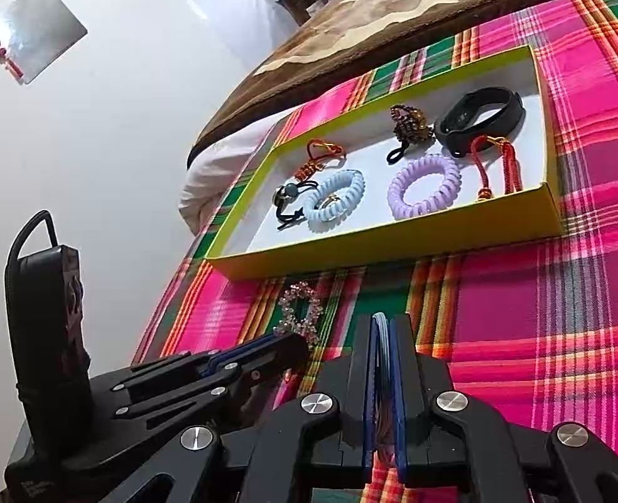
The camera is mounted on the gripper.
(1) Where along the depth axis is the tray at pixel column 394, row 244, counting from the camera? Round it.
Solution: Along the camera's viewing axis, the tray at pixel column 394, row 244 is 21 centimetres out.
(2) Distance of point column 49, row 259 from the lens? Round it.
Solution: Along the camera's viewing axis, point column 49, row 259 is 13 centimetres out.
(3) In this picture, how far from the camera is point column 168, row 117? Round it.
Solution: Seen from the camera, point column 168, row 117 lies at a depth of 162 centimetres.
(4) depth of point column 328, row 36
Round it.
Solution: Measured from the camera, point column 328, row 36 is 92 centimetres away.
(5) From where the camera is, is point column 90, row 148 the more distant one compared to point column 284, row 46?
Solution: yes
(6) Would you say point column 245, row 280 lies more than 20 centimetres from where the camera is?
Solution: yes
